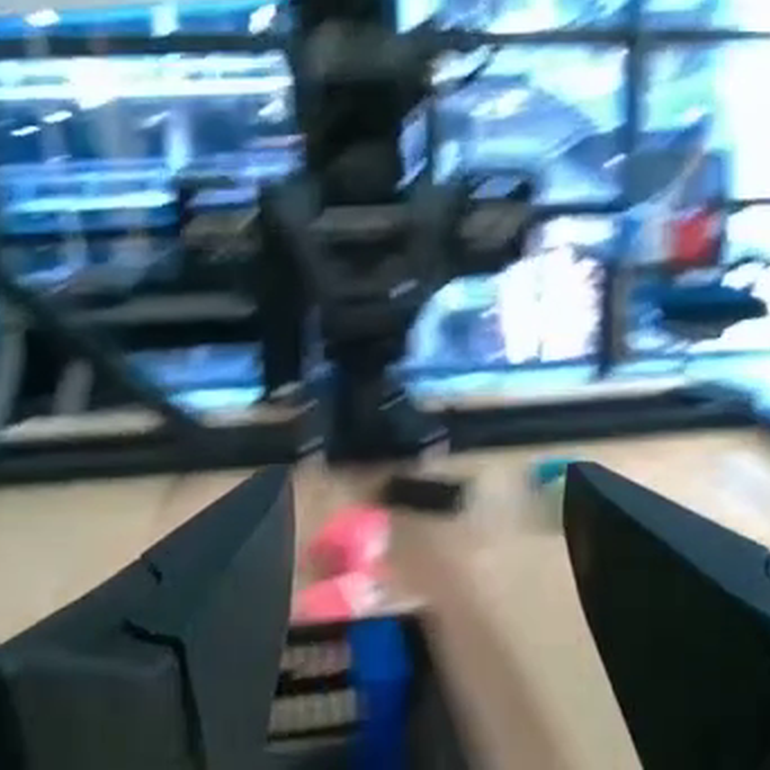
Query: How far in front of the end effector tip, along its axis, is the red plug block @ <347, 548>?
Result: Moving straight along its axis, the tool tip reaches the level of the red plug block @ <347, 548> after 11.0 inches.
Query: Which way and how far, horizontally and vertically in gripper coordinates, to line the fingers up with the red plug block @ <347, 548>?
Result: To center the red plug block @ <347, 548> on the tool axis, the gripper moves 1.1 inches to the left and 8.0 inches down.
